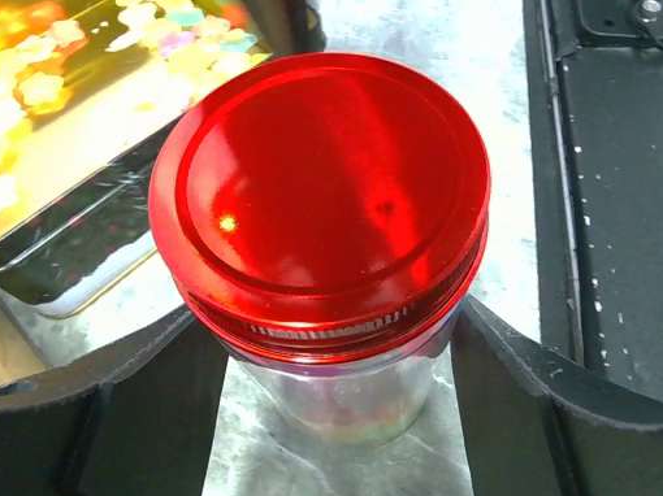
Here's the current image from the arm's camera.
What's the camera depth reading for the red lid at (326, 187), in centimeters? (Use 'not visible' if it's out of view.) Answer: 8.9
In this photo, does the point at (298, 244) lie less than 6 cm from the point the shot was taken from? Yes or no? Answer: No.
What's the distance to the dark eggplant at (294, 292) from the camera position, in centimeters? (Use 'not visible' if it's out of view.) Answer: not visible
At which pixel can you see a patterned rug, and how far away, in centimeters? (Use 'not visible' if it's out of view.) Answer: not visible
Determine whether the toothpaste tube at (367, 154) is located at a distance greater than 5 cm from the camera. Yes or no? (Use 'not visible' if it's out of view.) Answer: not visible
